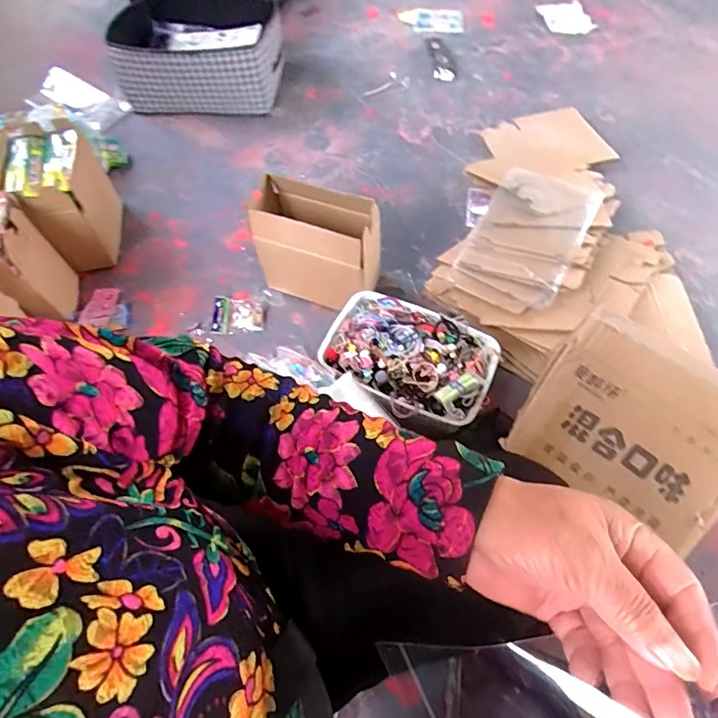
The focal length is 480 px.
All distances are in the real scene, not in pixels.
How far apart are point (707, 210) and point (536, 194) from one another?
1.600 ft

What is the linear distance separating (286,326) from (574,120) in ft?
3.03

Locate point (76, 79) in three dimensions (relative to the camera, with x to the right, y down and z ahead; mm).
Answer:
(-969, -960, 1647)

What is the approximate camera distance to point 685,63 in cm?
146.7

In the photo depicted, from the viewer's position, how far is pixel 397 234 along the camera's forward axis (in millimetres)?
1127

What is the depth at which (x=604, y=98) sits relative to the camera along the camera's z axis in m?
1.41

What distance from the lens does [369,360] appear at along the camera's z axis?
84.1cm

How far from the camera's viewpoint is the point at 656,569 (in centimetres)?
23.1

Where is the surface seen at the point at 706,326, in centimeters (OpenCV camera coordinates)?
(73.1, -6.9, 100.9)

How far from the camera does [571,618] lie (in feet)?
0.83

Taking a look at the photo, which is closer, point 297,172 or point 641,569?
point 641,569

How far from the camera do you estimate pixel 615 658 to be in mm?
228

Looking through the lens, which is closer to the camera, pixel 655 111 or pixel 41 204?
pixel 41 204

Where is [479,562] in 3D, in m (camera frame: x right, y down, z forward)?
(0.062, 0.104, 0.244)

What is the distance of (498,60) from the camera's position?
150.3 centimetres

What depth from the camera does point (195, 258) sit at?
113.2 centimetres

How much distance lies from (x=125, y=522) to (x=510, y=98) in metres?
1.50

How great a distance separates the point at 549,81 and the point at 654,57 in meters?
0.39

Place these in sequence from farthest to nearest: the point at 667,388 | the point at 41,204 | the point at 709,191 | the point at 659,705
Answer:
the point at 709,191 > the point at 41,204 > the point at 667,388 > the point at 659,705

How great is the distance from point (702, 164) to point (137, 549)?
158.6 cm

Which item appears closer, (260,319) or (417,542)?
(417,542)

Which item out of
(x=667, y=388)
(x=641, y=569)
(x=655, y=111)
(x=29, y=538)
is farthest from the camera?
(x=655, y=111)

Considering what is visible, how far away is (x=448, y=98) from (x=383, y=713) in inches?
61.32
